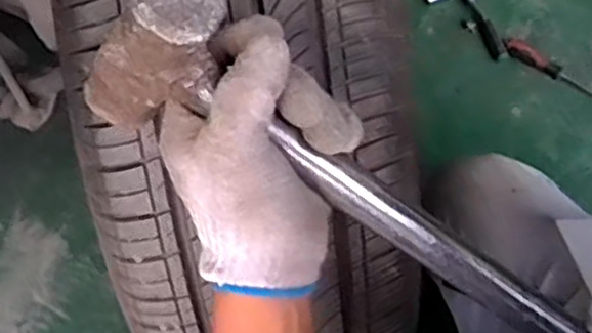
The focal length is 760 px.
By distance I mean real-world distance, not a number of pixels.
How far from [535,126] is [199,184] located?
0.772m

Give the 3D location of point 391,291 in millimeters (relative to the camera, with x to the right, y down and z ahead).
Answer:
(65, 85, 517)

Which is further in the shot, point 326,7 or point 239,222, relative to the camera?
point 326,7

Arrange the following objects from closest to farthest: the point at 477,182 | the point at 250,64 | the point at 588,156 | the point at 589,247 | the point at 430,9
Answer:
1. the point at 250,64
2. the point at 589,247
3. the point at 477,182
4. the point at 588,156
5. the point at 430,9

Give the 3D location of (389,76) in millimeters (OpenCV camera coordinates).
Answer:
(57, -54, 457)

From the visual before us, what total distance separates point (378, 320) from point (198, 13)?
0.918ft

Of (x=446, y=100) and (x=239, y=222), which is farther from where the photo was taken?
(x=446, y=100)

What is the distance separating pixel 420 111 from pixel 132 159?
2.388 ft

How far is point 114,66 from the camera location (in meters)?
0.374

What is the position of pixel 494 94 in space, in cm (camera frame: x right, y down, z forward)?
(28.5, -10.3, 107.9)

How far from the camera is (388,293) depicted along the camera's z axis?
1.697 ft

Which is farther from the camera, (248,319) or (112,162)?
(112,162)

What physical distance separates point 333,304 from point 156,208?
135 mm

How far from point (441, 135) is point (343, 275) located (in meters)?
0.652

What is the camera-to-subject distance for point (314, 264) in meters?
0.401

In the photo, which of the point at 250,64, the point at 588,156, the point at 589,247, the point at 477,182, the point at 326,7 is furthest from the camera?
the point at 588,156

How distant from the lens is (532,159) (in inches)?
41.08

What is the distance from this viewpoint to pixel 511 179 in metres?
0.763

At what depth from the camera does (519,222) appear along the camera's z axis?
2.286 feet

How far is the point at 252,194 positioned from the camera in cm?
36.7

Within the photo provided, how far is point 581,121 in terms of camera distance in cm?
103.5

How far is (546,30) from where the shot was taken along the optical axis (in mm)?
1083

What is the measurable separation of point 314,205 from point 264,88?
71 mm
